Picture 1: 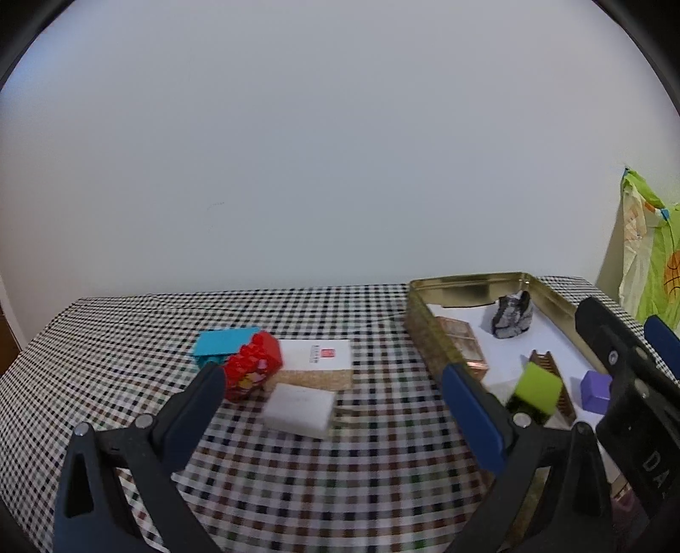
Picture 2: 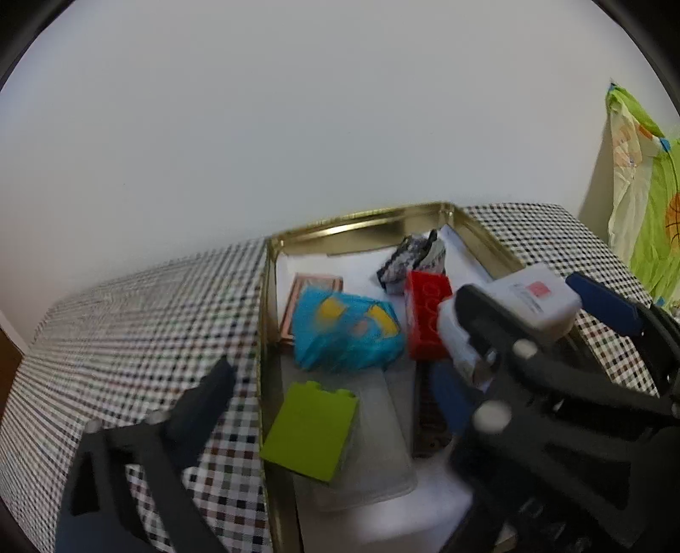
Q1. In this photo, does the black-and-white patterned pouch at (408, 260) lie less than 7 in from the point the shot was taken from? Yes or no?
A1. no

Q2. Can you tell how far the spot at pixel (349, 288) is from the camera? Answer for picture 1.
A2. 15.8 in

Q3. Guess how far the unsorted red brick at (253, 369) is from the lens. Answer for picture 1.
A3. 7.7 in

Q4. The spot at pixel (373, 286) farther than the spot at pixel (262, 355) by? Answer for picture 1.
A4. 8.1 in

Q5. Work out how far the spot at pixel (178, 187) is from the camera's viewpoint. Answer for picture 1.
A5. 13.2 in

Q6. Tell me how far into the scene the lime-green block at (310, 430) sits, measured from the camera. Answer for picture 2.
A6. 4.6 in

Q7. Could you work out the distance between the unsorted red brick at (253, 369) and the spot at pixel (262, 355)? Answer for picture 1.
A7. 0.5 in

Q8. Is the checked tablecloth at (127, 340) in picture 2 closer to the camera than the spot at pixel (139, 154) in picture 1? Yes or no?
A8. yes

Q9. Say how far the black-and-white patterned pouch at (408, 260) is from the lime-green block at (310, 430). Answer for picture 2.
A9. 6.8 in

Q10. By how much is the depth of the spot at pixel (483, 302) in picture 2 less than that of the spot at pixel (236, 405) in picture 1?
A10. 4.2 in

